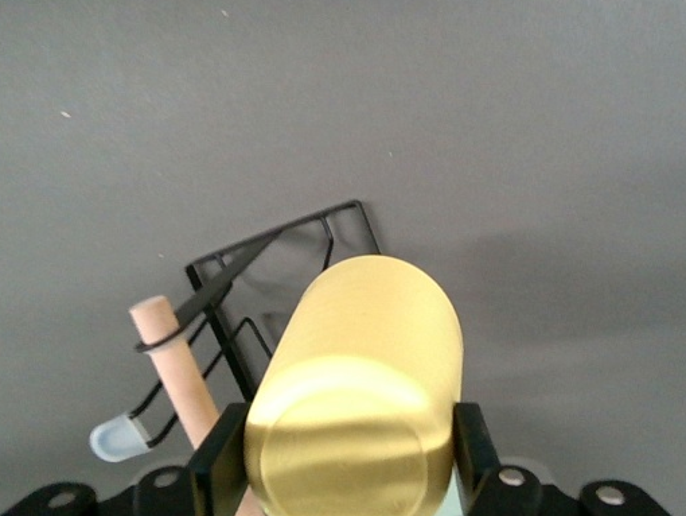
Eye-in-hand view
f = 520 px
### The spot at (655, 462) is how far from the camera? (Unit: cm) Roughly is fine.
38 centimeters from the camera.

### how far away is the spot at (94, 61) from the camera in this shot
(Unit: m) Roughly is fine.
Roughly 0.35 meters from the viewpoint.

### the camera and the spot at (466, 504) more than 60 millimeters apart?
Yes.

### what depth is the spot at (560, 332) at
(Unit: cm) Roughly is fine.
Maybe 36 centimeters.

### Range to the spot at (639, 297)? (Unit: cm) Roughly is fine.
Somewhere near 35 centimeters.

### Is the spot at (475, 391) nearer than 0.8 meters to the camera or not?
Yes.

